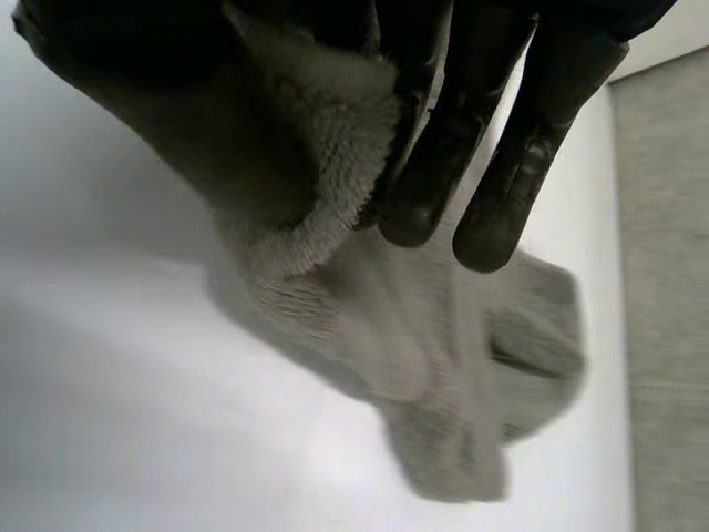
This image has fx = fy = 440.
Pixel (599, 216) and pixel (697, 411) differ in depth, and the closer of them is pixel (697, 411).
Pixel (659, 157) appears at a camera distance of 69.9 cm.
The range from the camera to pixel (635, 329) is 60.3 cm.
